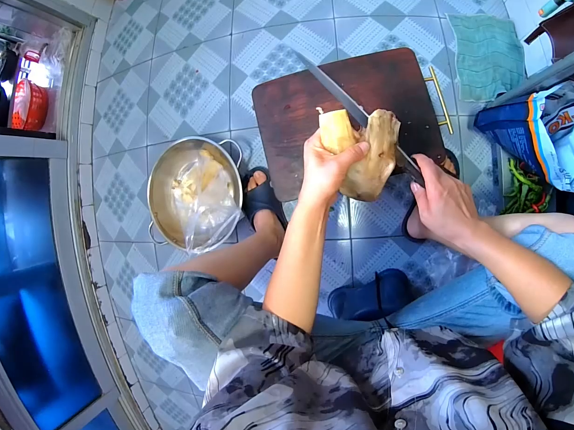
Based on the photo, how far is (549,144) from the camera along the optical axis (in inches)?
13.03

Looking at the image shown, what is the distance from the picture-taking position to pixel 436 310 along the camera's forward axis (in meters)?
0.412

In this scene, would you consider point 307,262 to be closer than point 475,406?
No

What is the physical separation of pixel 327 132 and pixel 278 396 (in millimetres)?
327

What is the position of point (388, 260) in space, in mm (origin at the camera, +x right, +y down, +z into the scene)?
(259, 120, 699)

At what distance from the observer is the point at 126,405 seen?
2.939 feet

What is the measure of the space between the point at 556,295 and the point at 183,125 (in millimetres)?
920

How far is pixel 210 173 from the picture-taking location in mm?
746

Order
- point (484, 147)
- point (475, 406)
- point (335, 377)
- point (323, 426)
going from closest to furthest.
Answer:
point (475, 406) < point (323, 426) < point (335, 377) < point (484, 147)

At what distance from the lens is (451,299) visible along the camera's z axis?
0.398 metres

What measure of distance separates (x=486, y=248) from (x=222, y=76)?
0.772 meters

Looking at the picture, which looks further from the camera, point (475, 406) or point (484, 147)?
point (484, 147)

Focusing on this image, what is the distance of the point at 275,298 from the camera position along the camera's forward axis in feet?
1.270

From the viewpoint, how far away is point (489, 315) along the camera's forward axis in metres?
0.334

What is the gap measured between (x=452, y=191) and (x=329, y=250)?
0.441 meters

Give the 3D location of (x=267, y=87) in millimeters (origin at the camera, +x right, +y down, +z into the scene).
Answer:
(-45, -266, 559)

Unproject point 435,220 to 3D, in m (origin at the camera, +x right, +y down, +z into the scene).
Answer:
(0.192, 0.009, 0.339)

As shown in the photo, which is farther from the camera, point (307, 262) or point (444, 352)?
point (307, 262)

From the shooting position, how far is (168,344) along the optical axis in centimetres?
32.8

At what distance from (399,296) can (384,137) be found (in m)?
0.417

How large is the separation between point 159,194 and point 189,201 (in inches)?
4.85

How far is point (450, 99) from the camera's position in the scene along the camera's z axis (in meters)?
0.613

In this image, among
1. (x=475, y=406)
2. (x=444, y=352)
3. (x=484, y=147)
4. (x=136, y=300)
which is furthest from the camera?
(x=484, y=147)
